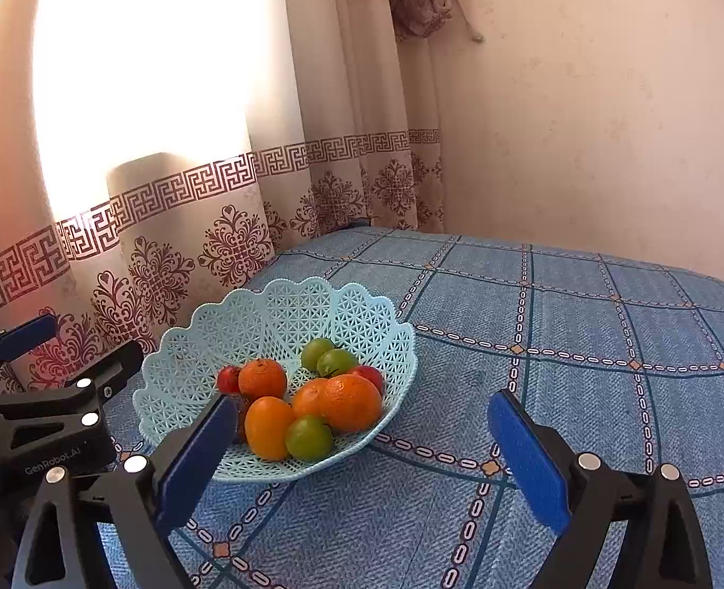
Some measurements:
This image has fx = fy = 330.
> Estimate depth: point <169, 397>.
218 mm
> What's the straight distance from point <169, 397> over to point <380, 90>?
753 mm
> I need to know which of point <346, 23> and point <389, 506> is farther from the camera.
Point <346, 23>
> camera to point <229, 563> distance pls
133 mm
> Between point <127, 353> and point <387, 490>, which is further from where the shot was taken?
Point <387, 490>
